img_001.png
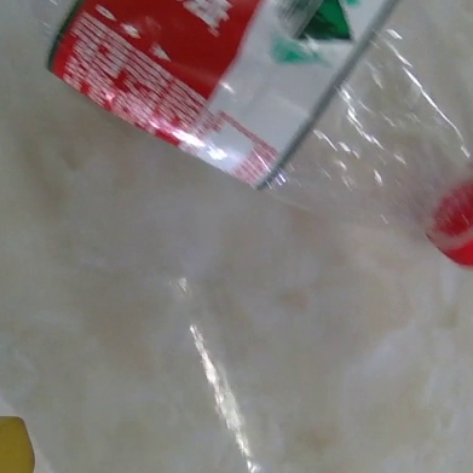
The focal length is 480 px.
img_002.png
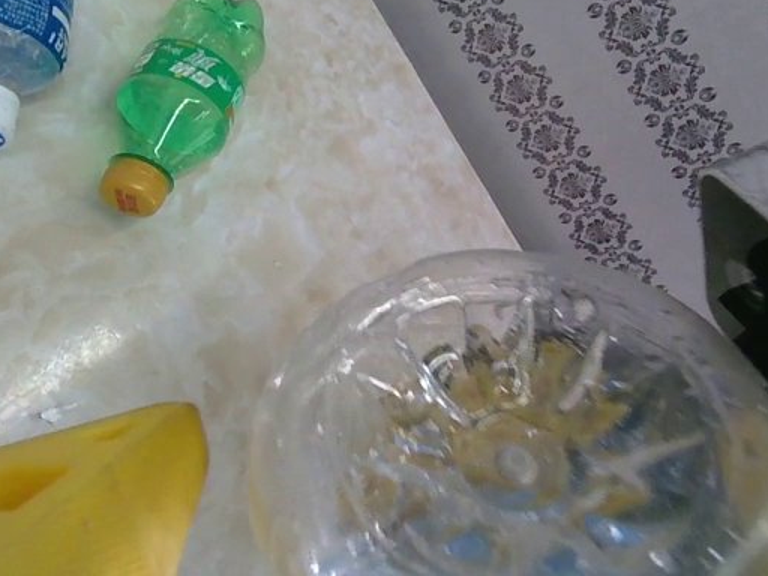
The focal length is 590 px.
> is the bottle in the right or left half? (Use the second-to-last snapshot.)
right
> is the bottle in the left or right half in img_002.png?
left
